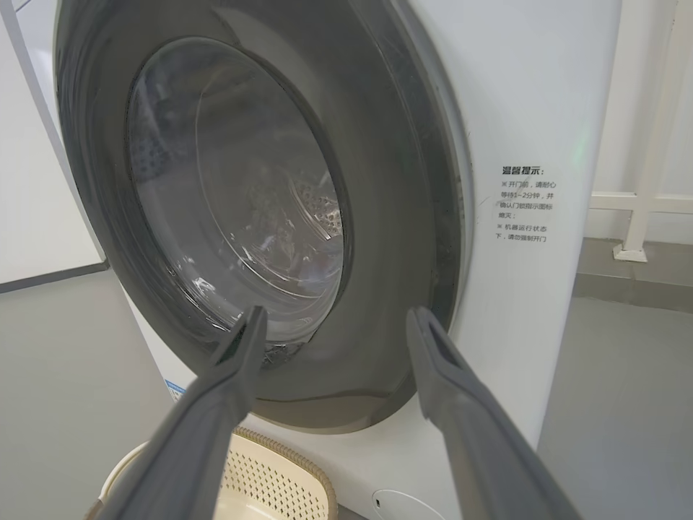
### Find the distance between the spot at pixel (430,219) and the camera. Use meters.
That's 0.194 meters.

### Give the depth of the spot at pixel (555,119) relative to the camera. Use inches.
Its depth is about 7.1 inches.

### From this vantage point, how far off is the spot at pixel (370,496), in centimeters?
Its depth is about 41.9 centimeters.

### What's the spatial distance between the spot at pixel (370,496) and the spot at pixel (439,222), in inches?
Looks like 14.8 inches.

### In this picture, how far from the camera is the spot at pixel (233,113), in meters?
I'd estimate 0.305 meters.

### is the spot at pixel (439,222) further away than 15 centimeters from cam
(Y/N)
Y

